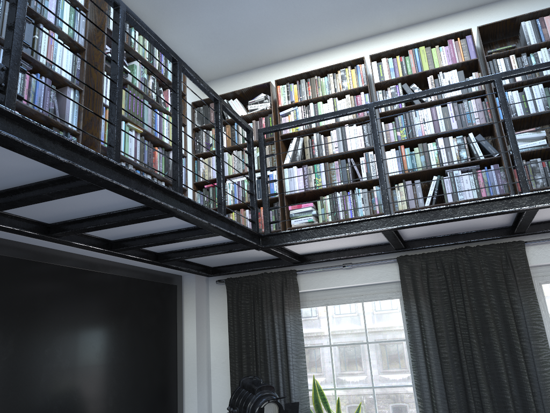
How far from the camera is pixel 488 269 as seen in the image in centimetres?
359

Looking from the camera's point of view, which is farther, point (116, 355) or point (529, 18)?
point (529, 18)

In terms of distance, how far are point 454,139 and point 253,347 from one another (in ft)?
7.79

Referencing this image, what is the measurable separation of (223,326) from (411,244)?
1.82 metres

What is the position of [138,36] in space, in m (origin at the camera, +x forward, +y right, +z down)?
(3.62, -1.04, -1.15)

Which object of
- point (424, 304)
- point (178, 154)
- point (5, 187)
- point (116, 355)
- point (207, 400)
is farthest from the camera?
point (207, 400)

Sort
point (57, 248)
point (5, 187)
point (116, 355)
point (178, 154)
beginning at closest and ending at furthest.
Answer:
1. point (5, 187)
2. point (178, 154)
3. point (57, 248)
4. point (116, 355)

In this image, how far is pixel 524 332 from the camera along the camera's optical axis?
11.2 feet

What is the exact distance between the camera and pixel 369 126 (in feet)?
13.3

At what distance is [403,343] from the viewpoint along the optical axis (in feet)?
12.7

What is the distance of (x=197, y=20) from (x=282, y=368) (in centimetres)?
306

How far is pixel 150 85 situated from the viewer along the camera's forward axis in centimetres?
363

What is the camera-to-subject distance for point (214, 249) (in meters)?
3.52

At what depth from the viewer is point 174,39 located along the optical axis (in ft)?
14.5

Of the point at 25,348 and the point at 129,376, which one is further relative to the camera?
the point at 129,376

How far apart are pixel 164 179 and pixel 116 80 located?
1.50 metres

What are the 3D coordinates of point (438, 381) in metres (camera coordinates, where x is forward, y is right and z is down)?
(3.48, 1.20, 1.42)

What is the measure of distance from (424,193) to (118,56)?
2767 mm

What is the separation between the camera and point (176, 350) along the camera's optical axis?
3997 mm

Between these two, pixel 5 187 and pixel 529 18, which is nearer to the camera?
pixel 5 187

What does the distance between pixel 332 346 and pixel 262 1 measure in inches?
117

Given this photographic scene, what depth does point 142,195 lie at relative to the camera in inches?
82.7

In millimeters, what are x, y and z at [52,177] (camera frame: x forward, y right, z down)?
(2028, -946, -43)
